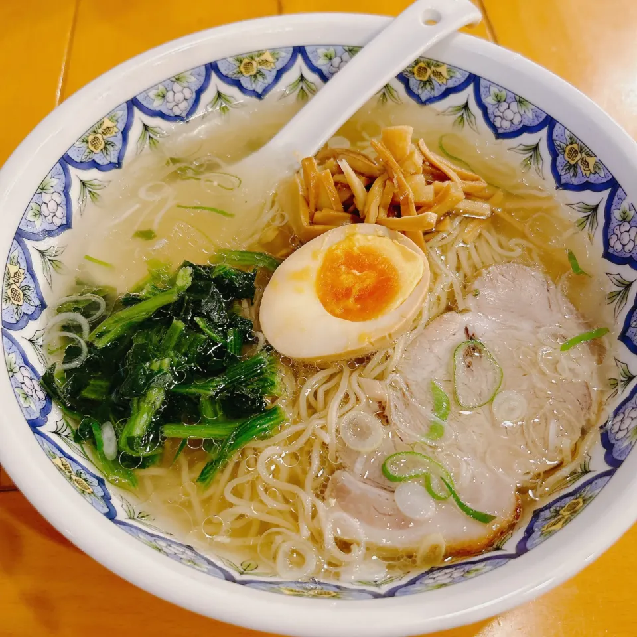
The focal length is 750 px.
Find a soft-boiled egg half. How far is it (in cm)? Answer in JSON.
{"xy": [344, 294], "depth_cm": 24.0}
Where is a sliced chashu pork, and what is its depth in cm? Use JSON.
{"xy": [478, 432], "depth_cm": 23.0}
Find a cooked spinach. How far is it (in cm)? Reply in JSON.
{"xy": [169, 370], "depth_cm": 22.8}
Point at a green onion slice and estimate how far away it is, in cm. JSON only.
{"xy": [430, 479], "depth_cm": 22.3}
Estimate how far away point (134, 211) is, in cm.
27.0
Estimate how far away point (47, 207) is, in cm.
23.7
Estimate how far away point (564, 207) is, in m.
0.26
